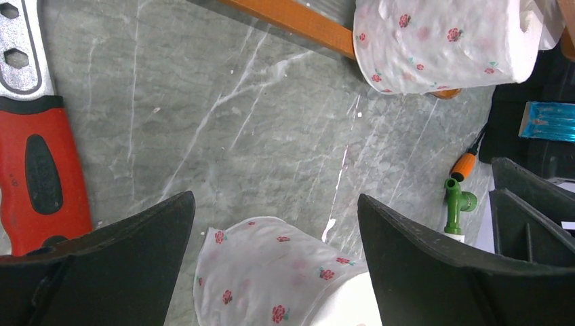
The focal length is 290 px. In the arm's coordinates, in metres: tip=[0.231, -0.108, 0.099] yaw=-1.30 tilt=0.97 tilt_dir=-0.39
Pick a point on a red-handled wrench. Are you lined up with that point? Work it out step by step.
Red-handled wrench: at (45, 210)
Spot straight below the gripper: (197, 171)
Offset right in the picture: about -0.089 m
Offset up in the picture: about -0.007 m
Picture right, in the arm's axes = (cos(yaw), sin(yaw)) = (cos(-1.30), sin(-1.30)) = (0.267, -0.964)
Picture up, in the arm's axes = (-sin(yaw), cos(yaw)) = (0.964, 0.267)
Move = offset right * picture right + offset up * picture up = -0.089 * (0.267, -0.964) + (-0.007) * (0.964, 0.267) = (-0.031, 0.084) m
Goal = tip + move = (0.231, -0.108) + (-0.031, 0.084) = (0.200, -0.024) m
Distance to move = sqrt((-0.031)^2 + 0.084^2) = 0.090 m
Lined up (within 0.02 m)? 0.090 >= 0.02, so no
